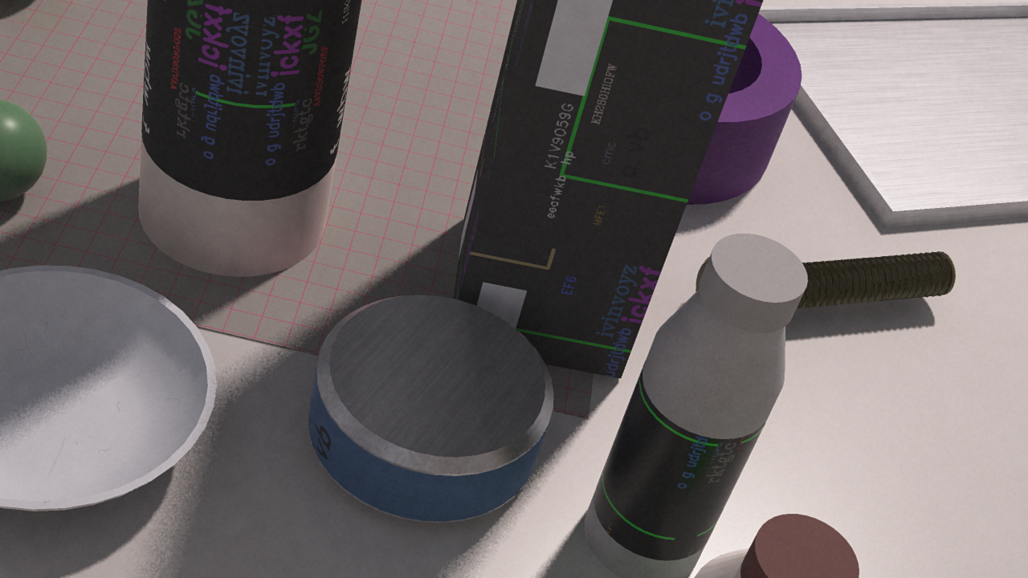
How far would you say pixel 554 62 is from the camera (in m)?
0.49

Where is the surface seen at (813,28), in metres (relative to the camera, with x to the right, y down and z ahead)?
(0.163, -0.142, 0.811)

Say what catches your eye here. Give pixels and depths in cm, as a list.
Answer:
- bottle [696,412]: 46.0 cm

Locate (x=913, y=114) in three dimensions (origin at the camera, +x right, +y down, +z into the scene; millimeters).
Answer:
(207, -90, 769)

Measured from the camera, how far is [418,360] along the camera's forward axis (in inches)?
20.66

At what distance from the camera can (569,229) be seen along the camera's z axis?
53.8cm

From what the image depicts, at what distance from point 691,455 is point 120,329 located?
8.41 inches

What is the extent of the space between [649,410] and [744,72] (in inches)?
11.16

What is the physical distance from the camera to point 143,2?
705 mm

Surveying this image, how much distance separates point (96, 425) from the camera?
0.52 metres

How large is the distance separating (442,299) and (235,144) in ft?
0.31

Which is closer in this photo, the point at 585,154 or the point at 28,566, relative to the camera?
the point at 28,566

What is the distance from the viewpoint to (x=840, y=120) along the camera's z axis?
29.57 inches

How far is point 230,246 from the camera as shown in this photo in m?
0.57

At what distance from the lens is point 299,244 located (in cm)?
59.1

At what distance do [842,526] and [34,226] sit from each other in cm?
33.3

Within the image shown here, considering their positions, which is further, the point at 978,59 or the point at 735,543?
the point at 978,59

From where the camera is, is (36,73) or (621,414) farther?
(36,73)
